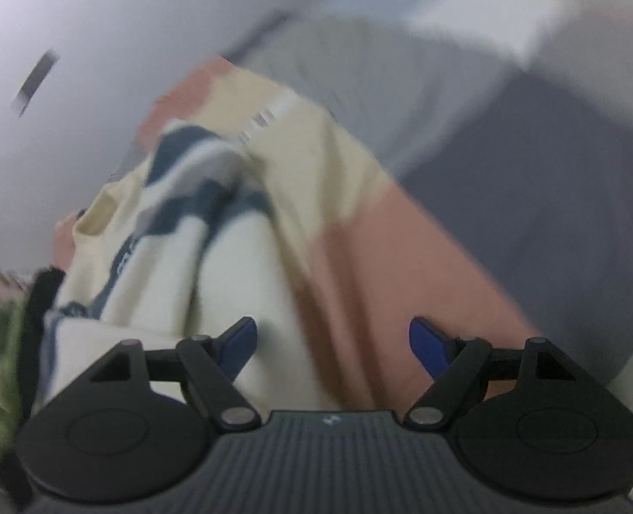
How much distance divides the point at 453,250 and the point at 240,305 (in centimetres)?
12.9

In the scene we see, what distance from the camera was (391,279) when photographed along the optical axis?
178 mm

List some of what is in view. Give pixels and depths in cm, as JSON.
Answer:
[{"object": "cream striped sweater", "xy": [155, 255], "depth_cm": 26.4}]

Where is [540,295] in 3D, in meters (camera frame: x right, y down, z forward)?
(0.108, 0.020, 0.127)

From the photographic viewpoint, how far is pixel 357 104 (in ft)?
0.869

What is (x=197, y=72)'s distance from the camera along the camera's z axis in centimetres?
52.2

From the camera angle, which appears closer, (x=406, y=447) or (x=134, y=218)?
(x=406, y=447)

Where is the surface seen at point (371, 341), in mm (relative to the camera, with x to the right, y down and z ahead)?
(29, 46, 167)

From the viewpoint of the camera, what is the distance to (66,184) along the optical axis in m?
1.263

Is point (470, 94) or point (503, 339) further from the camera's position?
point (470, 94)

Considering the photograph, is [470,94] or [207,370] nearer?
[207,370]

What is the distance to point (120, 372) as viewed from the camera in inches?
2.96

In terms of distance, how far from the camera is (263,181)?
0.274 metres

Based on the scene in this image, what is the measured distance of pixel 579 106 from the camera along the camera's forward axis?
0.148 meters

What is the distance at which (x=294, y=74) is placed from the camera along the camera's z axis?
0.354 meters

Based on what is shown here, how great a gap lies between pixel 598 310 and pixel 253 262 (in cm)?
19.8

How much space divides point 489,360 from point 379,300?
0.322ft

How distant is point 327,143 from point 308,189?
52 millimetres
